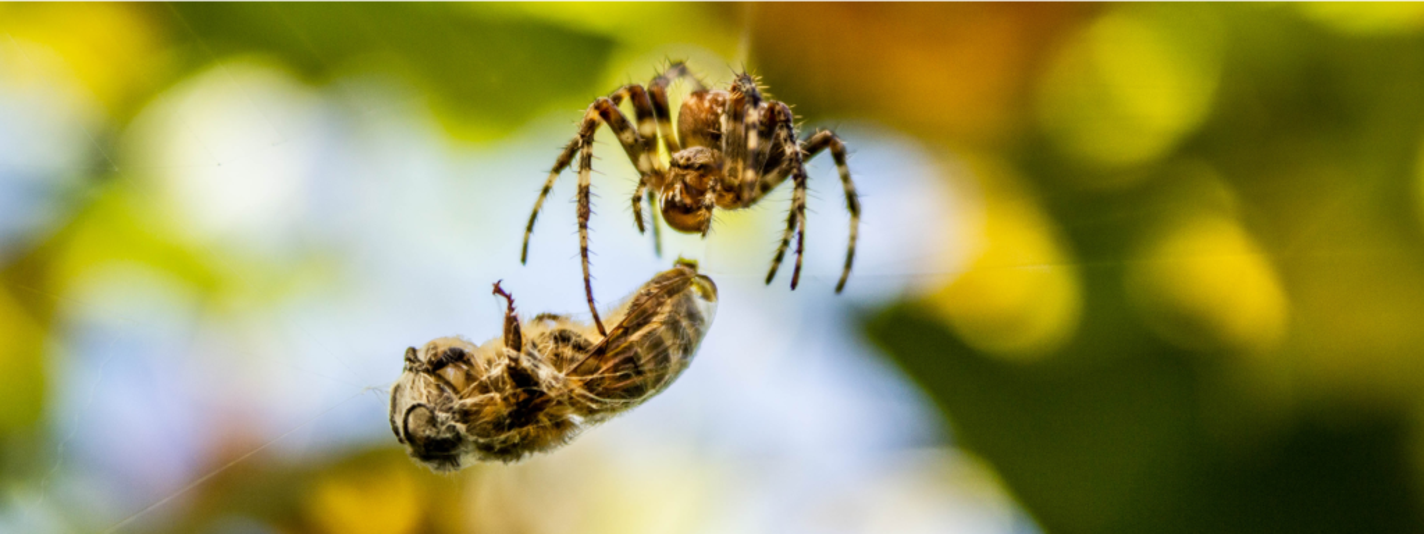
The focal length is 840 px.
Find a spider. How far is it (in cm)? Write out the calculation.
Position in the image: (702, 162)
Edge pixels: (559, 156), (847, 170)
Size in pixels = sqrt((847 - 559)**2 + (170 - 156)**2) = 288 px
Actual size ~ 1.1 cm
Depth = focal length * actual size / size in pixels = 840 * 1.1 / 288 = 3.2 cm
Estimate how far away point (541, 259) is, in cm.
3.4
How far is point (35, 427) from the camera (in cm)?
3.3
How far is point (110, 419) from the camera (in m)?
0.033
